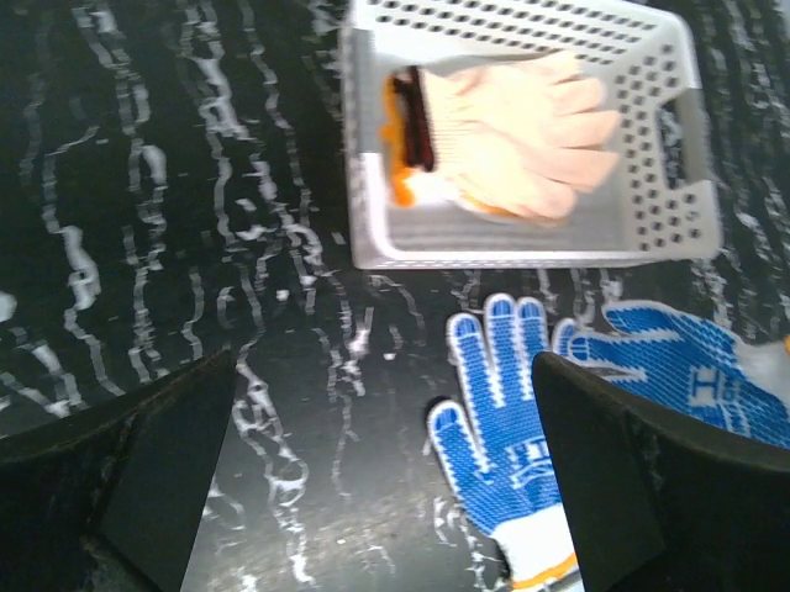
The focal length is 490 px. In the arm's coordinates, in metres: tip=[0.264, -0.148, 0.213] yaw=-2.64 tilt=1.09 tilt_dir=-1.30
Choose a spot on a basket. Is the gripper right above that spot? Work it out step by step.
Basket: at (654, 212)
Going straight down, the gripper lands at: (273, 373)
Offset right in the picture ≈ 0.323 m
Offset up in the picture ≈ 0.143 m
Picture right, in the arm's axes = (cos(yaw), sin(yaw)) = (cos(-2.64), sin(-2.64)) = (-0.877, -0.481)
Picture up, in the arm's axes = (-sin(yaw), cos(yaw)) = (0.481, -0.877)
Move = offset right × picture right + offset up × picture up = 0.323 × (-0.877, -0.481) + 0.143 × (0.481, -0.877) = (-0.214, -0.281) m
New position = tip + move = (0.264, -0.148) + (-0.214, -0.281) = (0.050, -0.429) m
Length of the move = √((-0.214)² + (-0.281)²) = 0.353 m
Lined up (within 0.02 m)? 0.353 ≥ 0.02, so no
